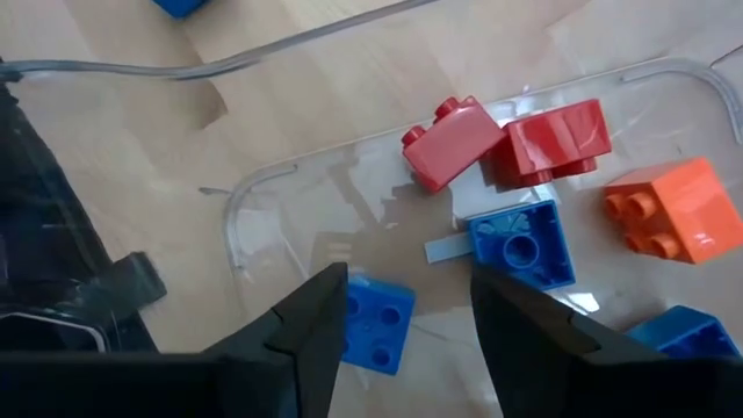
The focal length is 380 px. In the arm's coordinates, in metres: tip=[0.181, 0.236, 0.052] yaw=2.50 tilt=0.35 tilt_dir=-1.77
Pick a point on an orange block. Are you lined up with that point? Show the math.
Orange block: pixel (669, 204)
Where the gripper would land: (418, 246)
Error right in the picture ~ 0.086 m
Error up in the picture ~ 0.020 m
Picture right, in the arm's axes = (cos(yaw), sin(yaw)) = (cos(2.50), sin(2.50)) = (-0.801, 0.598)
Picture up, in the arm's axes = (-sin(yaw), cos(yaw)) = (-0.598, -0.801)
Move = error right * picture right + error up * picture up = 0.086 * (-0.801, 0.598) + 0.020 * (-0.598, -0.801) = (-0.081, 0.035) m
Goal = tip + move = (0.181, 0.236) + (-0.081, 0.035) = (0.100, 0.271) m
Length of the move = sqrt((-0.081)**2 + 0.035**2) = 0.088 m
Lined up (within 0.02 m)? 0.088 >= 0.02, so no
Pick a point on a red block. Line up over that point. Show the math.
Red block: pixel (445, 149)
Where the gripper would land: (418, 246)
Error right in the picture ~ 0.011 m
Error up in the picture ~ 0.039 m
Picture right, in the arm's axes = (cos(yaw), sin(yaw)) = (cos(2.50), sin(2.50)) = (-0.801, 0.598)
Picture up, in the arm's axes = (-sin(yaw), cos(yaw)) = (-0.598, -0.801)
Move = error right * picture right + error up * picture up = 0.011 * (-0.801, 0.598) + 0.039 * (-0.598, -0.801) = (-0.032, -0.025) m
Goal = tip + move = (0.181, 0.236) + (-0.032, -0.025) = (0.149, 0.211) m
Length of the move = sqrt((-0.032)**2 + (-0.025)**2) = 0.041 m
Already lined up (within 0.02 m)? 0.041 >= 0.02, so no
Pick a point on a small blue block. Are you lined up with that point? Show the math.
Small blue block: pixel (380, 301)
Where the gripper would land: (418, 246)
Error right in the picture ~ -0.014 m
Error up in the picture ~ -0.019 m
Picture right, in the arm's axes = (cos(yaw), sin(yaw)) = (cos(2.50), sin(2.50)) = (-0.801, 0.598)
Picture up, in the arm's axes = (-sin(yaw), cos(yaw)) = (-0.598, -0.801)
Move = error right * picture right + error up * picture up = -0.014 * (-0.801, 0.598) + (-0.019) * (-0.598, -0.801) = (0.023, 0.007) m
Goal = tip + move = (0.181, 0.236) + (0.023, 0.007) = (0.204, 0.243) m
Length of the move = sqrt(0.023**2 + 0.007**2) = 0.024 m
Lined up (within 0.02 m)? 0.024 >= 0.02, so no
